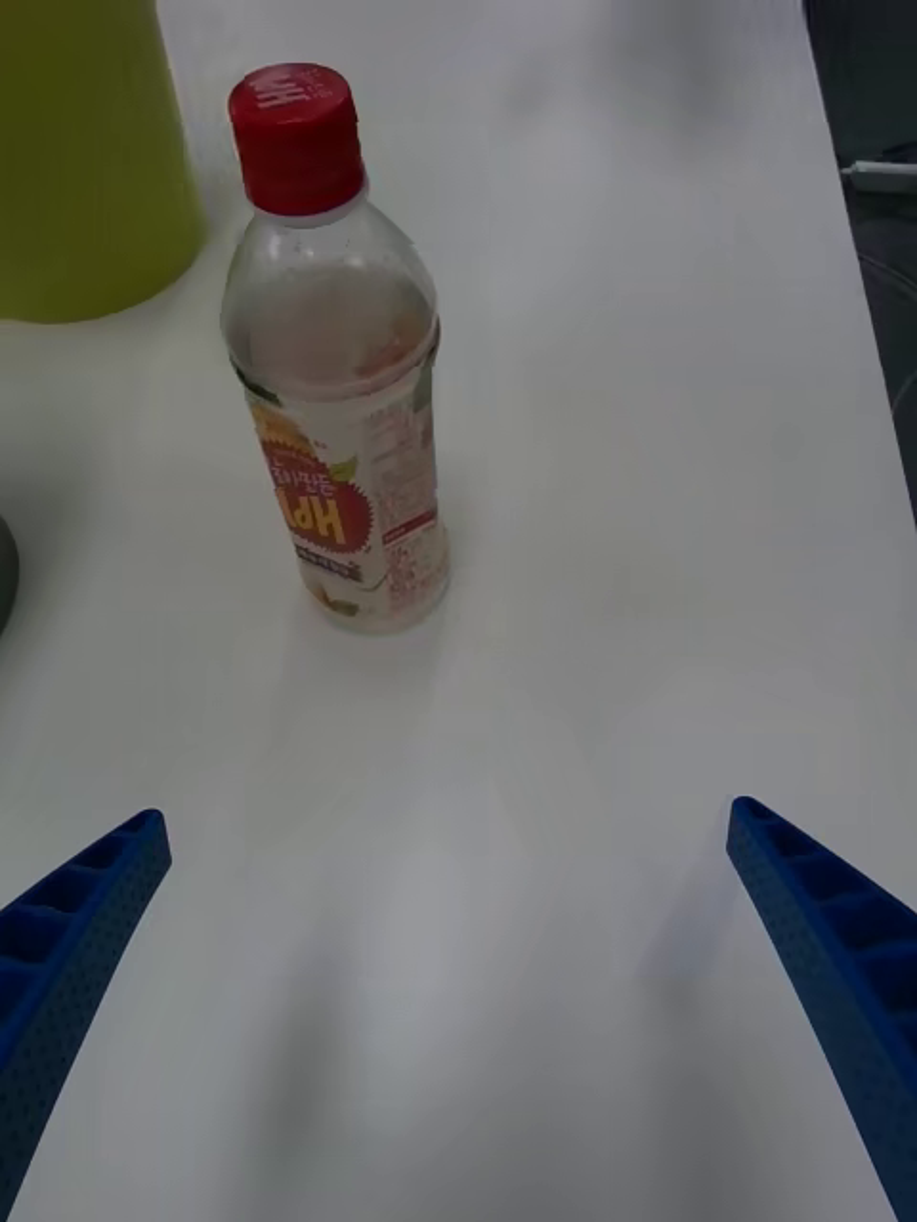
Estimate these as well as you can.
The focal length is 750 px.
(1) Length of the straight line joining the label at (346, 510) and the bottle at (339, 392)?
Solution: 2.1 inches
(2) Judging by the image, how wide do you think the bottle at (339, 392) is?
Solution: 2.5 inches
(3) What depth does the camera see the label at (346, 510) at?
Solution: 10.4 inches
